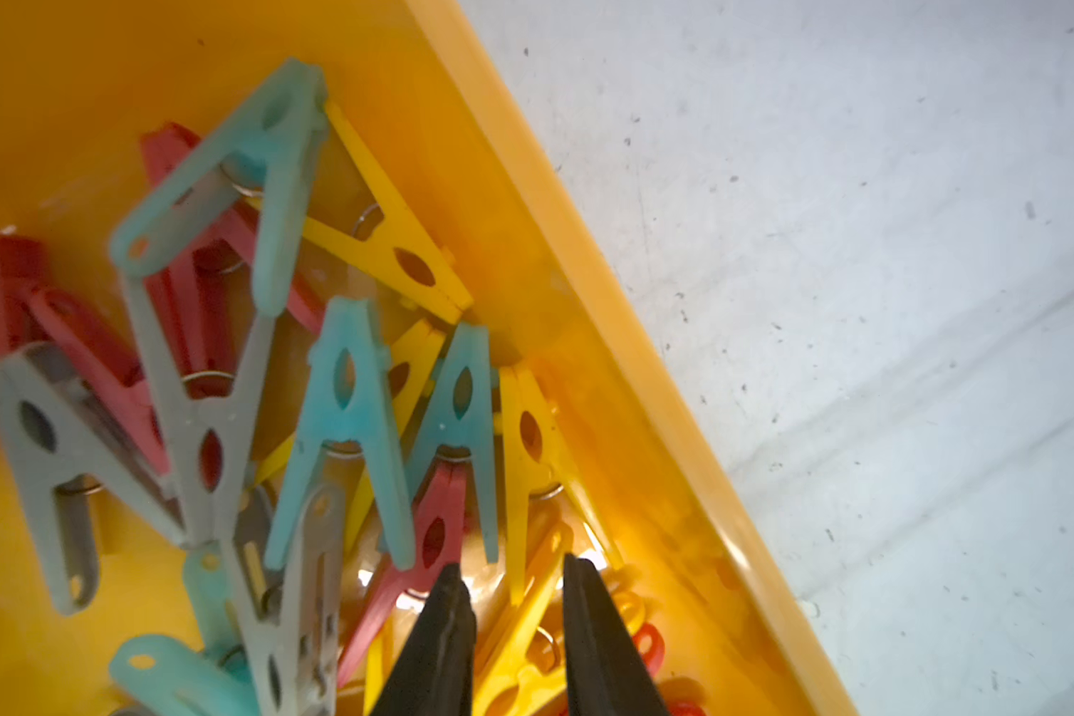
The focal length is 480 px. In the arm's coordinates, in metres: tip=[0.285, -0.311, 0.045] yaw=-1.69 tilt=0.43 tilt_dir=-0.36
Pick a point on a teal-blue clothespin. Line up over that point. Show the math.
Teal-blue clothespin: pixel (456, 423)
Going straight down, the gripper lands at: (490, 518)
Offset right in the image ~ -0.009 m
Offset up in the image ~ 0.022 m
Image right, in the arm's axes = (cos(yaw), sin(yaw)) = (cos(-1.69), sin(-1.69)) = (-0.119, -0.993)
Image up, in the arm's axes = (-sin(yaw), cos(yaw)) = (0.993, -0.119)
Move = offset right * image right + offset up * image up = -0.009 * (-0.119, -0.993) + 0.022 * (0.993, -0.119) = (0.023, 0.006) m
Goal = tip + move = (0.285, -0.311) + (0.023, 0.006) = (0.308, -0.305) m
Length of the move = sqrt(0.023**2 + 0.006**2) = 0.024 m
Lined up already (within 0.02 m)? 0.024 >= 0.02, so no
